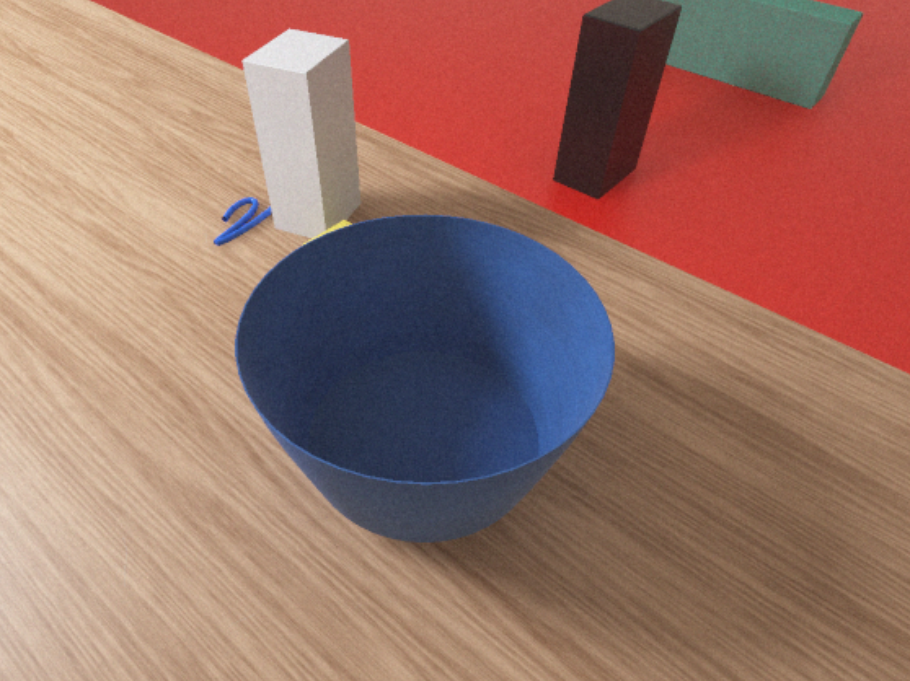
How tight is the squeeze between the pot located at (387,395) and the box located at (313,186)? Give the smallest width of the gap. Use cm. 15
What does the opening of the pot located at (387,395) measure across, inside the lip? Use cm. 24
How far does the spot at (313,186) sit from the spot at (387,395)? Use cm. 24
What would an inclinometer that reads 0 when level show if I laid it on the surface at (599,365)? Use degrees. 79
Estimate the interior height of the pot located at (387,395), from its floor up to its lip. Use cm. 12
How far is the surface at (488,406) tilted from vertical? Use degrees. 90
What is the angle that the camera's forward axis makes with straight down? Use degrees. 45
